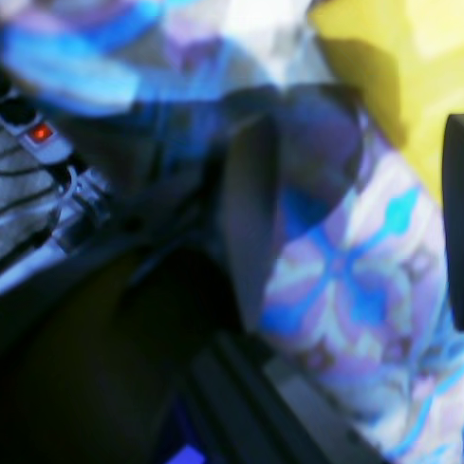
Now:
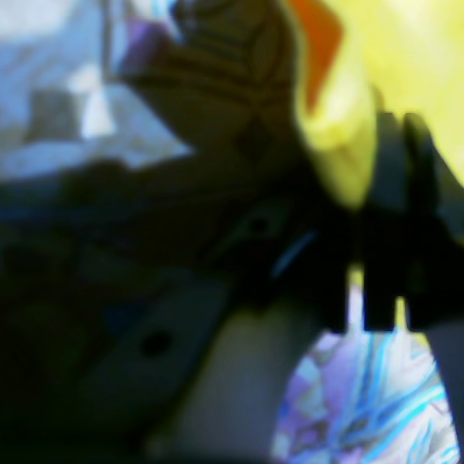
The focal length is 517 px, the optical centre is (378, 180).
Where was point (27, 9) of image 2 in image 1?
out of view
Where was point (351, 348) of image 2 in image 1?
[435, 276]
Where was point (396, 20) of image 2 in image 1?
out of view
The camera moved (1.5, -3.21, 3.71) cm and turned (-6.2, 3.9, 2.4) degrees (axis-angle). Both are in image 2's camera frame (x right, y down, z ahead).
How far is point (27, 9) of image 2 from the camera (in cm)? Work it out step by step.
Same point in image 1: out of view, so can't triangulate
Depth by eye ≈ 6.8 cm
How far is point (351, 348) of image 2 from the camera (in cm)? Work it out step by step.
Same point in image 1: (435, 276)
Lens distortion: small
With the camera's turn undone = (435, 276) rotated by (6.2, -3.9, -2.4) degrees = (402, 217)
Shift in y = 217 - 348 = -131 px
Pixels from centre = 217 - 180 = 37 px
Depth = (focal length · move down - pixels from centre · move ahead) / shift = (517 · (-3.21) - 37 · 3.71) / (-131) = (-1659.57 - 137.27) / (-131) = -1796.84 / (-131) = 13.7 cm
